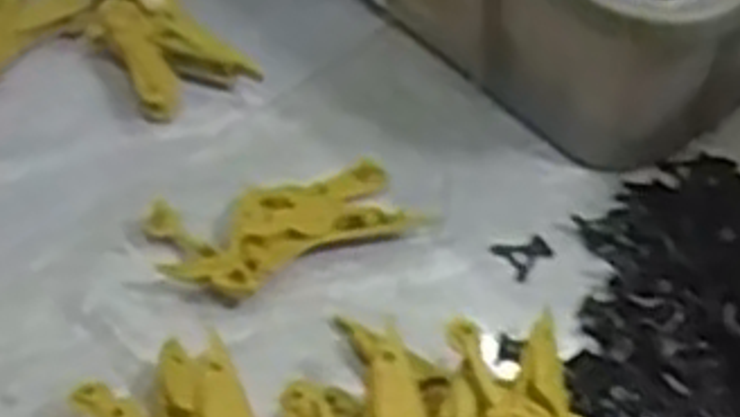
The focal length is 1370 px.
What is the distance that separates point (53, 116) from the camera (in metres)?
0.58

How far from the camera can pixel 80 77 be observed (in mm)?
603

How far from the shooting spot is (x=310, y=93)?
602mm

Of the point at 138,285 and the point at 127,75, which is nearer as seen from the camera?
the point at 138,285

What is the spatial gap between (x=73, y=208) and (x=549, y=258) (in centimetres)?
18.9

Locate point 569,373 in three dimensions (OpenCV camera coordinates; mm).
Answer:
(72, 60, 490)

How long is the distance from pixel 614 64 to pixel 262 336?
16.8 centimetres

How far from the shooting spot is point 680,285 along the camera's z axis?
51.4cm

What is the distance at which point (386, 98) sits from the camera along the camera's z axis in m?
0.60

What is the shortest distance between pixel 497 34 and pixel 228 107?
119mm

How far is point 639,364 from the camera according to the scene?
48.9 centimetres

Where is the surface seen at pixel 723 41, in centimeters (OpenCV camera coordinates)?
(13.8, -6.6, 53.1)

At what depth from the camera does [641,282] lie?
1.691ft

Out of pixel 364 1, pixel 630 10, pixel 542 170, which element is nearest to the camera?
pixel 630 10

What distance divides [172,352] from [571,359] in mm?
145

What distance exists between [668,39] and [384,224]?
0.13 meters

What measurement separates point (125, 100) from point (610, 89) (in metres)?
0.21

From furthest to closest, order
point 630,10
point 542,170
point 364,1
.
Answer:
point 364,1
point 542,170
point 630,10

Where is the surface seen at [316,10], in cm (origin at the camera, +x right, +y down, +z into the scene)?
(-2.4, -9.2, 64.7)

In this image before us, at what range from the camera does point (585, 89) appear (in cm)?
54.5

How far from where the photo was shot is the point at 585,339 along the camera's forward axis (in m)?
0.51

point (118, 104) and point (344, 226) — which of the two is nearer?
point (344, 226)
